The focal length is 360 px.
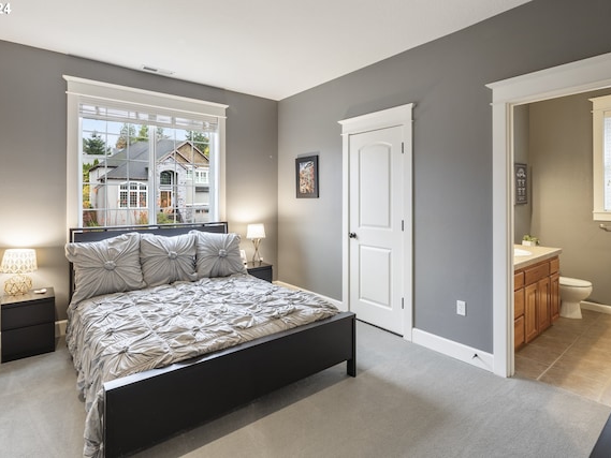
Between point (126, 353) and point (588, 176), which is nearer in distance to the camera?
point (126, 353)

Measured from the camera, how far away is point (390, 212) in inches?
142

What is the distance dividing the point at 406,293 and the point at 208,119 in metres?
3.11

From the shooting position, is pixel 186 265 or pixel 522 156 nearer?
pixel 186 265

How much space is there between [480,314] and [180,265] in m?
2.73

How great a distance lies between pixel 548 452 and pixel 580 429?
0.35m

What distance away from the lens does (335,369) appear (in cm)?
284

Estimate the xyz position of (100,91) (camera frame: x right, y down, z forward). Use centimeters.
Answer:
(-211, -141, 368)

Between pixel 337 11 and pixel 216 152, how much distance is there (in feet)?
7.98

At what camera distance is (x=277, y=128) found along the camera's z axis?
5.08m

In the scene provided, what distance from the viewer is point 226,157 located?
460cm

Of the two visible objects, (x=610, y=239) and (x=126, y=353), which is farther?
(x=610, y=239)

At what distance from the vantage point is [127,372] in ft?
5.92

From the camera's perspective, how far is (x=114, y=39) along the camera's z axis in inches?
124

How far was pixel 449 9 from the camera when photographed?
2.63 m

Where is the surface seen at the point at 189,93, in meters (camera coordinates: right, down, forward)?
(-1.39, -1.62, 4.30)

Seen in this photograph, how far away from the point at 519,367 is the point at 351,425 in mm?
1633

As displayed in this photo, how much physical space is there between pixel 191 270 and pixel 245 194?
153cm

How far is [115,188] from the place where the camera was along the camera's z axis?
393 centimetres

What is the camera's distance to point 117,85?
12.4 ft

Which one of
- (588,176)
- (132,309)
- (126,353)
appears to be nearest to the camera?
(126,353)

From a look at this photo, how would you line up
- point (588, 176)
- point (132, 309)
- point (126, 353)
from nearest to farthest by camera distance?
point (126, 353) → point (132, 309) → point (588, 176)

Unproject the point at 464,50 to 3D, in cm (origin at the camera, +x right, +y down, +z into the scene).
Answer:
(130, -145, 292)
